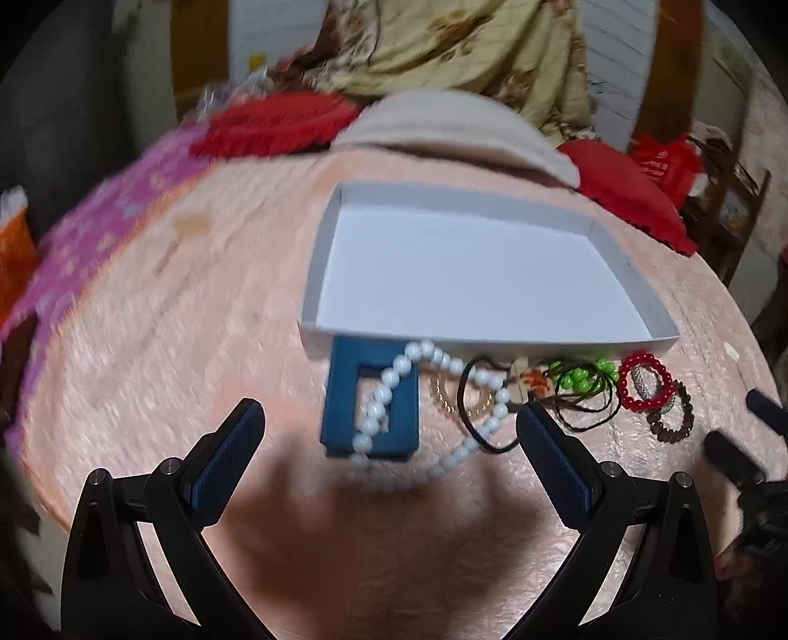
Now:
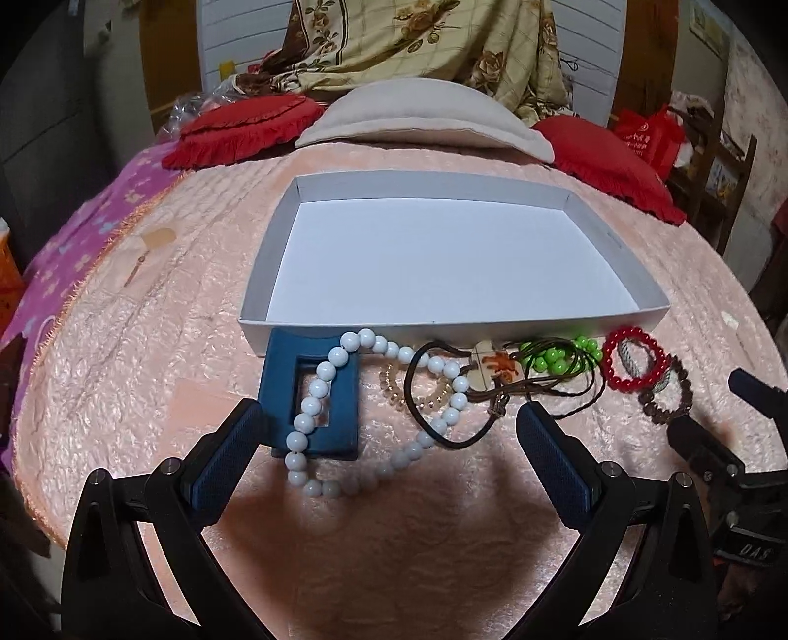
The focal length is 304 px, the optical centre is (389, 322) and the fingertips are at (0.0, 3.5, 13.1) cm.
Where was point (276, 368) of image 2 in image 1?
[340, 373]
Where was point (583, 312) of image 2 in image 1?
[602, 338]
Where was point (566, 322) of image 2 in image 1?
[588, 346]
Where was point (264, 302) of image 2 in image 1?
[315, 305]
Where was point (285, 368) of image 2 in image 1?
[348, 373]
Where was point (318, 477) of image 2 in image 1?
[374, 477]
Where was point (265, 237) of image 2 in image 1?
[316, 242]
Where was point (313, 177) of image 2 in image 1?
[356, 184]
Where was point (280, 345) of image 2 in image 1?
[343, 351]
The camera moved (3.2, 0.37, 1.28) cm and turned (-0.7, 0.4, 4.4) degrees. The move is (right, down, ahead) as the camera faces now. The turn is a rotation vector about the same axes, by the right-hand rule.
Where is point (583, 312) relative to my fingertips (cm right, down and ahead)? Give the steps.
Same point in image 1: (602, 338)
Lens distortion: too large to triangulate
Depth ≈ 21.4 cm
Right of the camera ≈ 16.0 cm
Down from the camera ≈ -0.8 cm
From the fingertips = (right, down, depth) - fingertips = (16.0, -0.8, 21.4) - (0.0, 3.5, 13.1) = (16.0, -4.3, 8.3) cm
Between the fingers? no
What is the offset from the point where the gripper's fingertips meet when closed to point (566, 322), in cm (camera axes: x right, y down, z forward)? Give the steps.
Same point in image 1: (588, 346)
Lens distortion: too large to triangulate
Depth ≈ 17.3 cm
Right of the camera ≈ 11.4 cm
Down from the camera ≈ 0.0 cm
From the fingertips = (right, down, depth) - fingertips = (11.4, 0.0, 17.3) - (0.0, 3.5, 13.1) = (11.4, -3.5, 4.2) cm
Between the fingers? no
